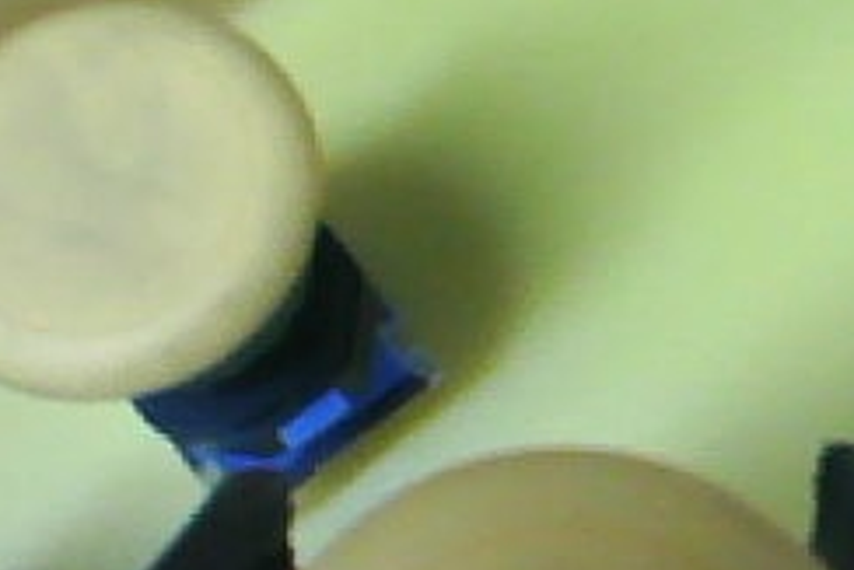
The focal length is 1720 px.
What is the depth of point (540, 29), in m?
0.24
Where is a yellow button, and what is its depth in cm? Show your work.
Pixel: (113, 180)
Opposite edges: (110, 5), (110, 396)
Span in the image = 396 − 5 = 391 px
Real span ≈ 3.6 cm
Depth = focal length × real span / span in the image = 1720 × 3.6 / 391 = 15.8 cm
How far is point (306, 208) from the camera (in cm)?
15.4
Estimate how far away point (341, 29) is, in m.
0.24
